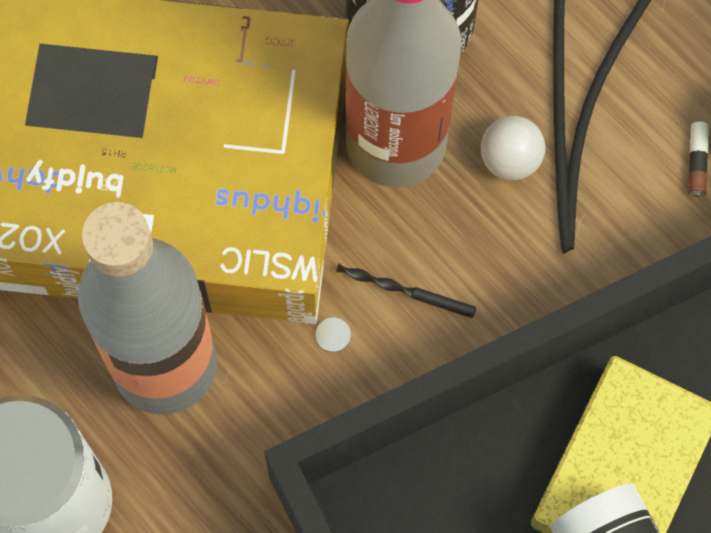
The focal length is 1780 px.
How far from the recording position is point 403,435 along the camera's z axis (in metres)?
0.999

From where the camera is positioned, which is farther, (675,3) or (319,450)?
(675,3)

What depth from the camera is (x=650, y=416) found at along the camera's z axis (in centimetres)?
97.8

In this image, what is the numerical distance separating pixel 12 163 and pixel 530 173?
295 millimetres

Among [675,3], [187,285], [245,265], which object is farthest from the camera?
[675,3]

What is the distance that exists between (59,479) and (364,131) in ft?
0.853

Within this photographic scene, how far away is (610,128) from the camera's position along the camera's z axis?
3.498ft

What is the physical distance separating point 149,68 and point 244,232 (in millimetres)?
112

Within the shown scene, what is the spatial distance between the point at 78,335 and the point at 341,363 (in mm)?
152

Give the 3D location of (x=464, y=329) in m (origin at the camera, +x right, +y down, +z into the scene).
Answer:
(0.063, 0.036, 1.028)

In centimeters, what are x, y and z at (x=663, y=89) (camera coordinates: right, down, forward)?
(18.5, -10.7, 107.4)

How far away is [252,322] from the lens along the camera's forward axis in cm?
102.8

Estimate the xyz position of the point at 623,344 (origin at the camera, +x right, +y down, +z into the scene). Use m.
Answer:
(0.154, 0.045, 1.023)

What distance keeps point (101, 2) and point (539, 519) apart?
38.2cm

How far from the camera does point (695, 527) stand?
99.1 centimetres

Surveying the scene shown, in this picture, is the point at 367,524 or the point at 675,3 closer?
the point at 367,524

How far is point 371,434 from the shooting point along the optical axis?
3.126 ft

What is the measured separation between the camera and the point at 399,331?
1.027m

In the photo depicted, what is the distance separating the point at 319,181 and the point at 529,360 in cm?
15.2

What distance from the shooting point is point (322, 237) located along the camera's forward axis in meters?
0.984

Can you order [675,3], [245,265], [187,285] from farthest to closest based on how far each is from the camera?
[675,3] → [245,265] → [187,285]

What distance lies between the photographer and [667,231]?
1.047 meters

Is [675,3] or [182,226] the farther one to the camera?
[675,3]
